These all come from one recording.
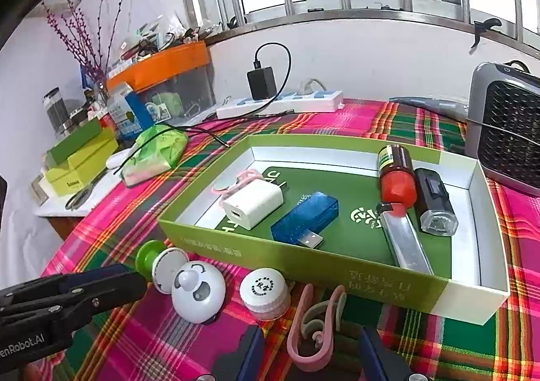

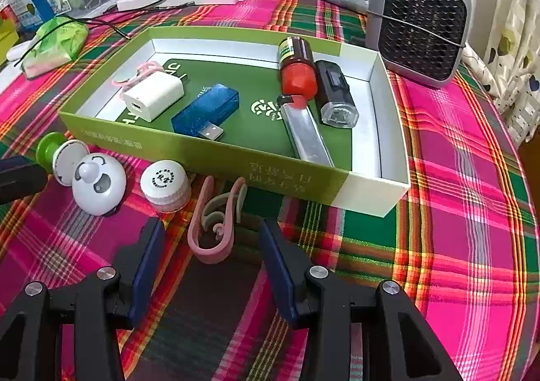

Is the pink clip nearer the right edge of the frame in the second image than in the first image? No.
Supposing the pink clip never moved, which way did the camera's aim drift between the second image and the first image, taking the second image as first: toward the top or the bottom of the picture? The top.
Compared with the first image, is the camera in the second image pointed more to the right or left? Right.
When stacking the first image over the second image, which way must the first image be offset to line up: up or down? Up.
